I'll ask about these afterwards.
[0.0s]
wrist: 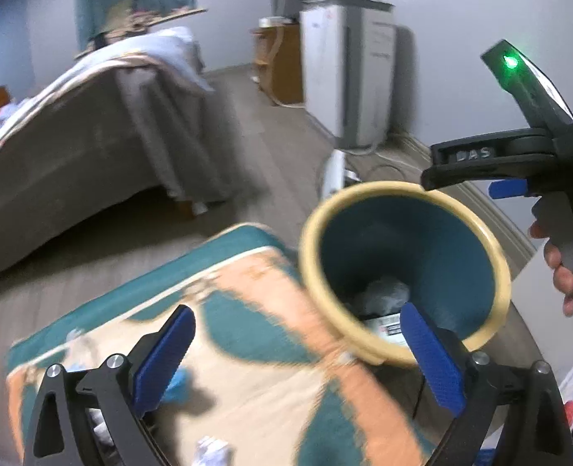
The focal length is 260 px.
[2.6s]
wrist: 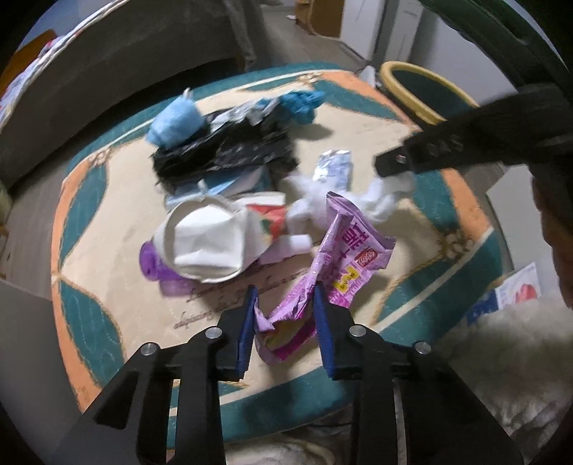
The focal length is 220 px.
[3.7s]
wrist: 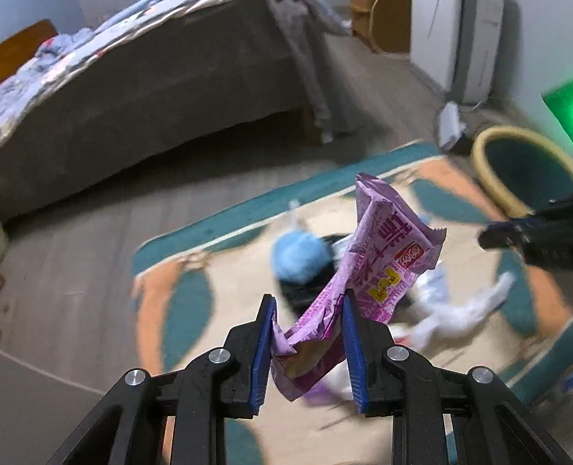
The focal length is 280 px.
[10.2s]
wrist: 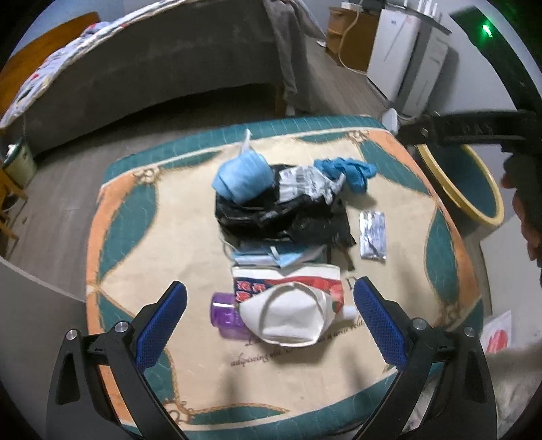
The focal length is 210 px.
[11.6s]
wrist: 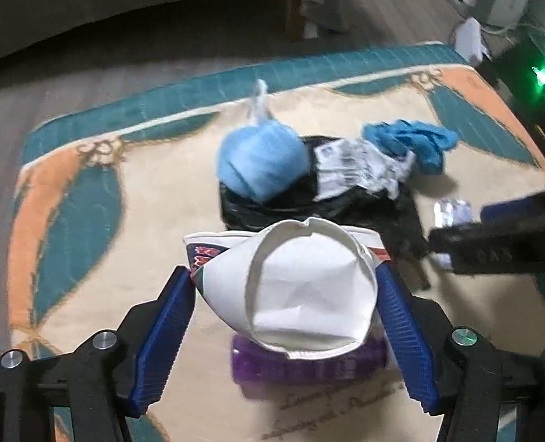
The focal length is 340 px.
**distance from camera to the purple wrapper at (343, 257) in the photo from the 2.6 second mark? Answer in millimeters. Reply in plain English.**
The purple wrapper at (343, 257) in the photo from the 2.6 second mark is at a depth of 136 mm.

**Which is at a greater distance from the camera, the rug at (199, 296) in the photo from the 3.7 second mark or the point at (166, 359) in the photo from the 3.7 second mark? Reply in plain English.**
Seen from the camera, of the rug at (199, 296) in the photo from the 3.7 second mark and the point at (166, 359) in the photo from the 3.7 second mark the further one is the rug at (199, 296) in the photo from the 3.7 second mark.

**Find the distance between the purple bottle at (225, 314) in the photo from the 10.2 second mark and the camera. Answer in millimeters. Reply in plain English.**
The estimated depth of the purple bottle at (225, 314) in the photo from the 10.2 second mark from the camera is 155 mm.

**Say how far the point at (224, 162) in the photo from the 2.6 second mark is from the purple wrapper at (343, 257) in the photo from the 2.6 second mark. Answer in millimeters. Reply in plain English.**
The distance from the point at (224, 162) in the photo from the 2.6 second mark to the purple wrapper at (343, 257) in the photo from the 2.6 second mark is 109 mm.

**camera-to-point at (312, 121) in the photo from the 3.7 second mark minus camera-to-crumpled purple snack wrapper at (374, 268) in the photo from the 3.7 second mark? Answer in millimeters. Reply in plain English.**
Measured from the camera, the point at (312, 121) in the photo from the 3.7 second mark sits behind the crumpled purple snack wrapper at (374, 268) in the photo from the 3.7 second mark by 654 mm.

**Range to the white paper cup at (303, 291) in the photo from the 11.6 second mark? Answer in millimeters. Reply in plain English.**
Measured from the camera, the white paper cup at (303, 291) in the photo from the 11.6 second mark is 109 mm away.

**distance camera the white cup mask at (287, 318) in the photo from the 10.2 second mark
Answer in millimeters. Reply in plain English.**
By my estimate, the white cup mask at (287, 318) in the photo from the 10.2 second mark is 128 mm from the camera.

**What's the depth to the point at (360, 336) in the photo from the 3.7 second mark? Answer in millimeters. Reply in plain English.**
The depth of the point at (360, 336) in the photo from the 3.7 second mark is 82 mm.

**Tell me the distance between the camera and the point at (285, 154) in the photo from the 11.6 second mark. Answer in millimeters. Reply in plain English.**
In camera coordinates, the point at (285, 154) in the photo from the 11.6 second mark has a depth of 208 mm.

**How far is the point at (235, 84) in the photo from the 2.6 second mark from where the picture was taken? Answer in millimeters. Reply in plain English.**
The point at (235, 84) in the photo from the 2.6 second mark has a depth from the camera of 256 mm.

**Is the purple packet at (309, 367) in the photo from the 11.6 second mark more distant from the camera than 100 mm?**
yes

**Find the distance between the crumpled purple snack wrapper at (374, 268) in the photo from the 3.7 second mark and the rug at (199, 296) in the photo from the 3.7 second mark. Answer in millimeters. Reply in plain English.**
In the real scene, the crumpled purple snack wrapper at (374, 268) in the photo from the 3.7 second mark and the rug at (199, 296) in the photo from the 3.7 second mark are separated by 265 mm, point to point.

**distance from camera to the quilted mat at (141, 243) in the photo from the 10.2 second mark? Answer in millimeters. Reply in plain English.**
The quilted mat at (141, 243) in the photo from the 10.2 second mark sits 208 mm from the camera.

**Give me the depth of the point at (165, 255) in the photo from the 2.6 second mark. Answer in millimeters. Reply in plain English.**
In camera coordinates, the point at (165, 255) in the photo from the 2.6 second mark has a depth of 105 mm.

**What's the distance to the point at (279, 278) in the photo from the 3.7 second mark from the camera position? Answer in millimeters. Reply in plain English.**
By my estimate, the point at (279, 278) in the photo from the 3.7 second mark is 291 mm from the camera.

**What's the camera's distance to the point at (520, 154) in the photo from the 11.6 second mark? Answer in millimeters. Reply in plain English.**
The depth at the point at (520, 154) in the photo from the 11.6 second mark is 268 mm.

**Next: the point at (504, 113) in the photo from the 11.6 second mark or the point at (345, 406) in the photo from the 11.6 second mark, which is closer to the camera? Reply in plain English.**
Depth-wise, of the point at (504, 113) in the photo from the 11.6 second mark and the point at (345, 406) in the photo from the 11.6 second mark, the nearer is the point at (345, 406) in the photo from the 11.6 second mark.

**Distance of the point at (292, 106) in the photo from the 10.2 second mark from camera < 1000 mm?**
yes

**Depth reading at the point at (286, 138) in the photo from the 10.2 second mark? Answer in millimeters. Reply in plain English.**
In camera coordinates, the point at (286, 138) in the photo from the 10.2 second mark has a depth of 288 mm.

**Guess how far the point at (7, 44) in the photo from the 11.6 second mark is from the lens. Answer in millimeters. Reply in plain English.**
The photo places the point at (7, 44) in the photo from the 11.6 second mark at a depth of 623 mm.

